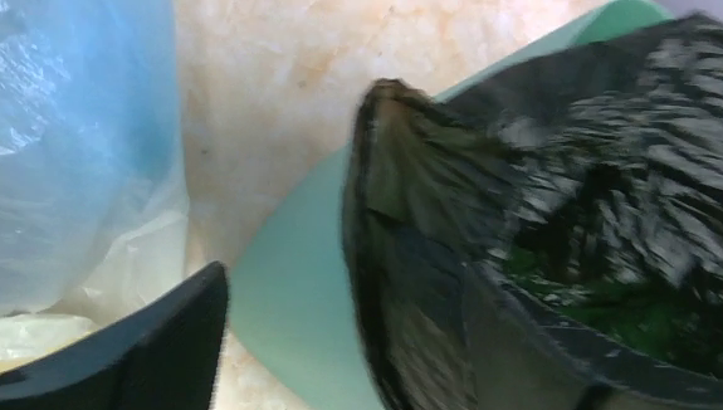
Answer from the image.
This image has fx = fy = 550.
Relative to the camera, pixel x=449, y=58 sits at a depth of 52.8 cm.
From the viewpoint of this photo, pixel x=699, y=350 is 23.7 cm away.
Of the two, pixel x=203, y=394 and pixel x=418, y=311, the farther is pixel x=418, y=311.
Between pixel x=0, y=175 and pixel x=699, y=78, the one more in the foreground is pixel x=699, y=78.
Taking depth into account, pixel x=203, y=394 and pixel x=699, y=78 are 16.4 cm apart.
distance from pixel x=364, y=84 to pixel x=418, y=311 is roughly 32.2 cm
